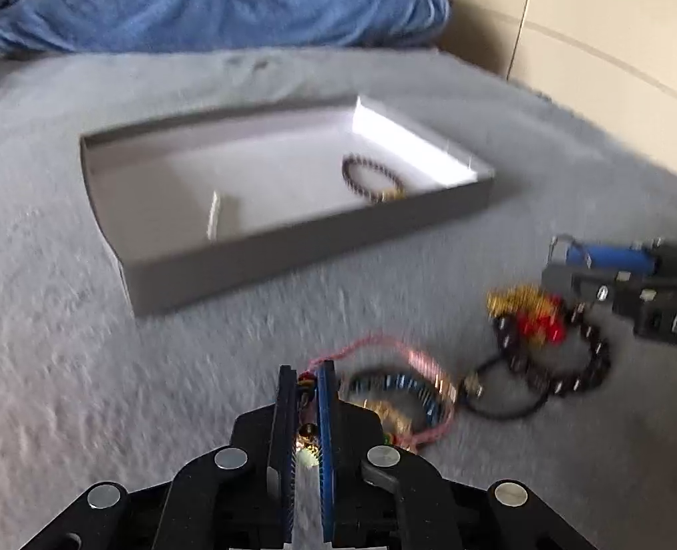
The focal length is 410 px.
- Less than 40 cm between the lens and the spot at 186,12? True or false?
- False
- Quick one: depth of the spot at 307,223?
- Approx. 21.5 cm
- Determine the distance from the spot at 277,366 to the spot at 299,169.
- Approx. 19.8 cm
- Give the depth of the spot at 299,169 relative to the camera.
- Approx. 33.5 cm
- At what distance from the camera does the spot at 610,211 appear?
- Approx. 40.2 cm
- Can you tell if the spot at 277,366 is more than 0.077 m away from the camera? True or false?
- True
